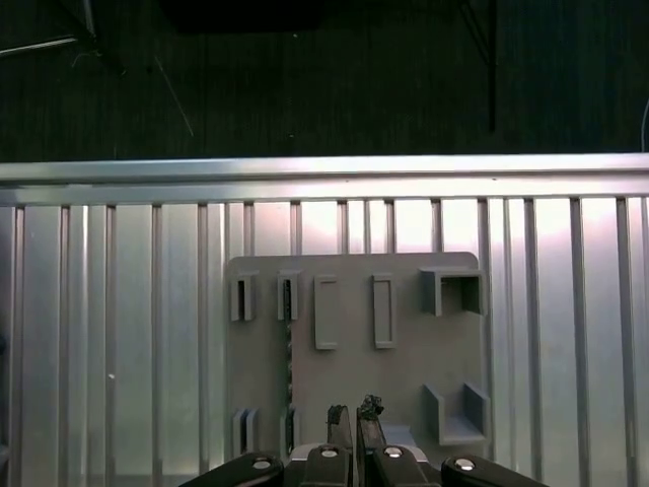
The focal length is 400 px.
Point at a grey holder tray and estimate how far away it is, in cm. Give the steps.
Location: (386, 327)
Edges: (227, 361), (483, 355)
Size in pixels = √((483 − 227)² + (361 − 355)²) = 256 px
Physical size ≈ 21.1 cm
Distance = focal length × physical size / size in pixels = 400 × 21.1 / 256 = 33.0 cm
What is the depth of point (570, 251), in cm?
33.9
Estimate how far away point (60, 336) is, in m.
0.34
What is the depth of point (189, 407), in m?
0.34
